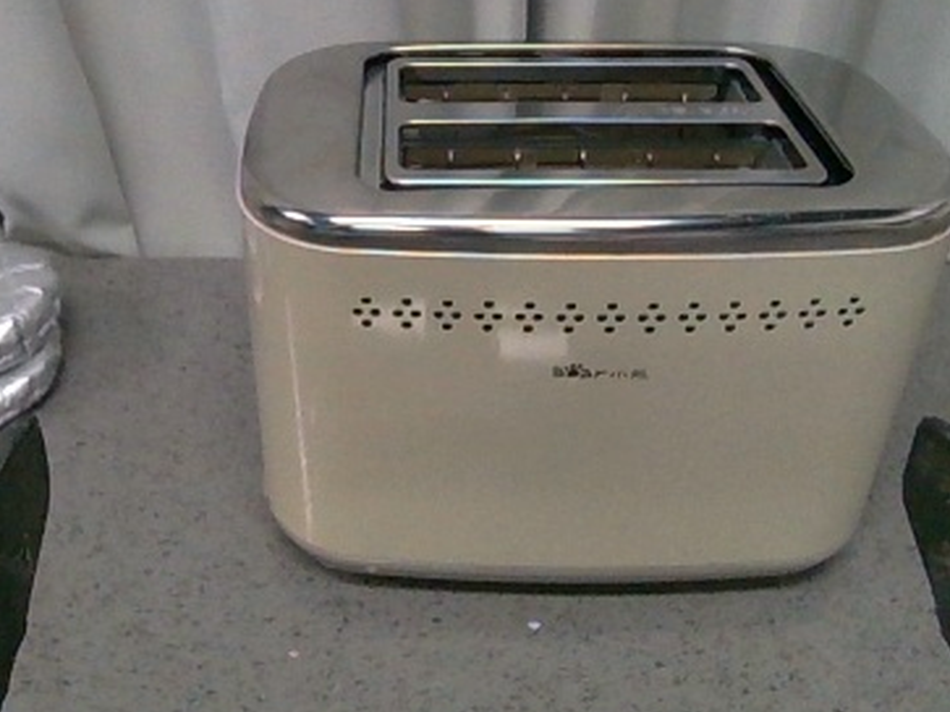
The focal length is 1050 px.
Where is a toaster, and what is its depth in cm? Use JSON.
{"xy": [592, 302], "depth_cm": 33.6}
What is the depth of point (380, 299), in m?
0.34
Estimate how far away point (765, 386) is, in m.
0.36
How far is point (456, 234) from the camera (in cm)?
32.7
